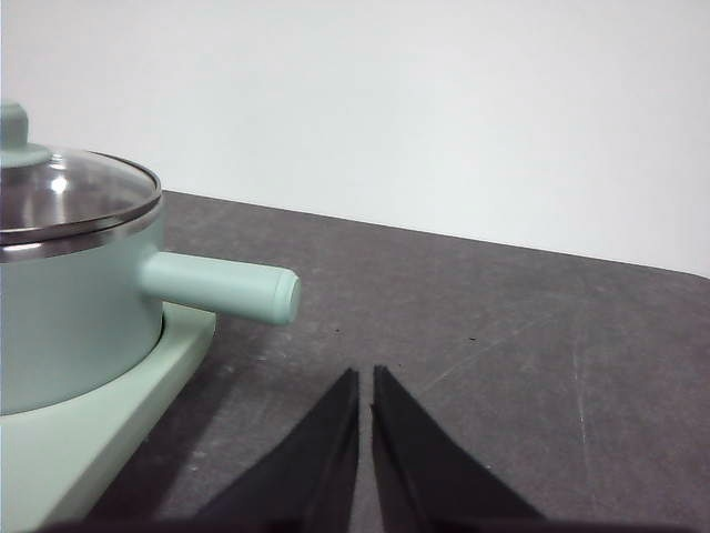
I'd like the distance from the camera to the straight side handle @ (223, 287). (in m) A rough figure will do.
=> It's about 0.26 metres away.
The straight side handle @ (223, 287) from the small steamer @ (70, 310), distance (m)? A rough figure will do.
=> It comes to 0.07 metres.
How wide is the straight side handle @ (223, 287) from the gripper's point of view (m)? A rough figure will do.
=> Around 0.03 metres, I'd say.
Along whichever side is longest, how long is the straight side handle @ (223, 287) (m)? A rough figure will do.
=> My estimate is 0.08 metres.
